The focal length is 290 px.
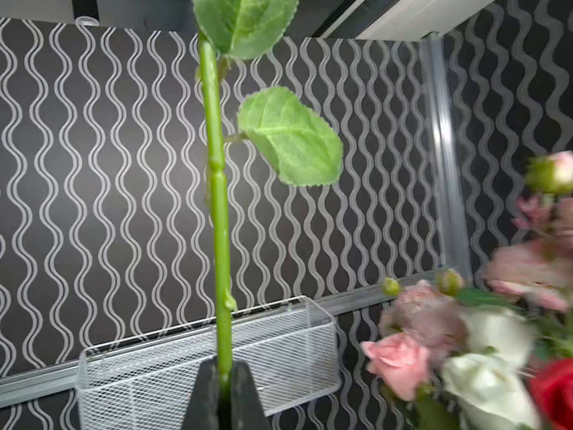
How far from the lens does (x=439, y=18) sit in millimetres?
723

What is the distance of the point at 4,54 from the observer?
0.385m

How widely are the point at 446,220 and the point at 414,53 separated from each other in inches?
15.41

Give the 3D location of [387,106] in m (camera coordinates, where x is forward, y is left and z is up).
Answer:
(0.754, -0.227, 0.240)

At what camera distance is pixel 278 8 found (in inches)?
3.04

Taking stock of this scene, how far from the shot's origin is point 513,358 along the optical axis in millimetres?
263

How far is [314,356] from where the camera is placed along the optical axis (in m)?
0.484

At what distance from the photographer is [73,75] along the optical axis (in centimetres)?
43.6

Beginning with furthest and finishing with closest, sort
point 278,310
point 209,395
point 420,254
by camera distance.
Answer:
point 420,254
point 278,310
point 209,395

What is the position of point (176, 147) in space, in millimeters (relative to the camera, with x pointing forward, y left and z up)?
(522, 208, 119)

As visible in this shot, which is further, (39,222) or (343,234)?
(343,234)

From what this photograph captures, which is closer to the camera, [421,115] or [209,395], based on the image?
[209,395]

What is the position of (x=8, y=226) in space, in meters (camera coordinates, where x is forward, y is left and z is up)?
(0.384, 0.436, -0.017)

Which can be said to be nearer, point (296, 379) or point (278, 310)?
point (296, 379)

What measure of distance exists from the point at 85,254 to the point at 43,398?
22.5cm

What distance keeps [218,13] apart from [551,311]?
335mm

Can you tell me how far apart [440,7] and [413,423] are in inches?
28.65

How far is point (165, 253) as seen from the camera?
1.661ft

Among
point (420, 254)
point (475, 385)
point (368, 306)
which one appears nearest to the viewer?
point (475, 385)

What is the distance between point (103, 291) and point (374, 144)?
2.107ft

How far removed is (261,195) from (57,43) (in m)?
0.437

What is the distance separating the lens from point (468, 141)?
2.519 feet

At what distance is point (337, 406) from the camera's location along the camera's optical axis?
0.671m
